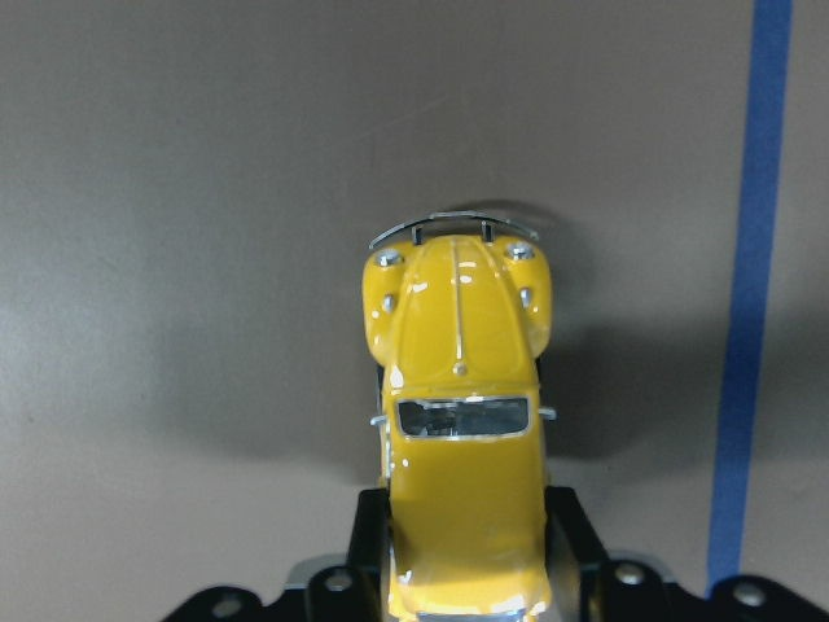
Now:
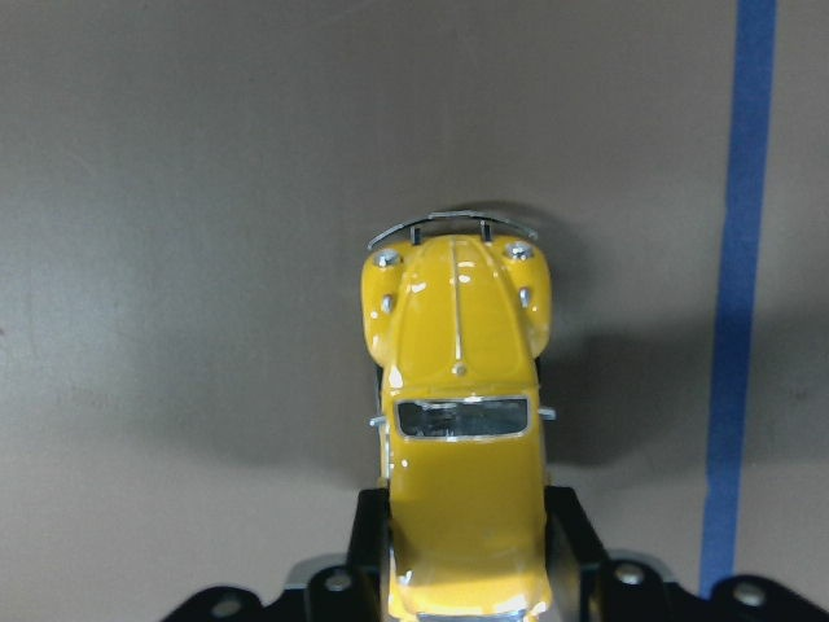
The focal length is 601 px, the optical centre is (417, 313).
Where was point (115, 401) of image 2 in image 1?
[146, 491]
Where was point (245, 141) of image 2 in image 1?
[275, 255]
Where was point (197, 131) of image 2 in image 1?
[230, 245]
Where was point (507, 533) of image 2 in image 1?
moved
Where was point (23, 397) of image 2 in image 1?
[58, 485]
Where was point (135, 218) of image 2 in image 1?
[169, 323]
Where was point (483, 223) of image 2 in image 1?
moved
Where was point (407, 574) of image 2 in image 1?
moved
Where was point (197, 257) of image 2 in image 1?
[227, 360]
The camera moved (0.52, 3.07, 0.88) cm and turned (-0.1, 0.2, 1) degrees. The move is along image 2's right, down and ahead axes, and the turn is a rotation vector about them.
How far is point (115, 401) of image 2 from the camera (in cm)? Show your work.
Same point in image 1: (146, 491)
Lens distortion: small
Corrected for the turn = (146, 491) rotated by (0.1, -0.2, -1) degrees = (147, 495)
Parallax in y = 495 - 401 = 94 px
Pixels from centre = 495 - 313 = 182 px
Depth = (focal length × move down - pixels from centre × move ahead) / parallax = (601 × 3.07 - 182 × 0.88) / 94 = (1845.07 - 160.16) / 94 = 1684.91 / 94 = 17.9 cm
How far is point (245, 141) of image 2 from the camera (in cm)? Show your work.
Same point in image 1: (275, 255)
Lens distortion: small
Corrected for the turn = (275, 255) rotated by (0.1, -0.2, -1) degrees = (272, 256)
Parallax in y = 256 - 141 = 115 px
Pixels from centre = 256 - 313 = -57 px
Depth = (focal length × move down - pixels from centre × move ahead) / parallax = (601 × 3.07 - (-57) × 0.88) / 115 = (1845.07 - (-50.16)) / 115 = 1895.23 / 115 = 16.5 cm
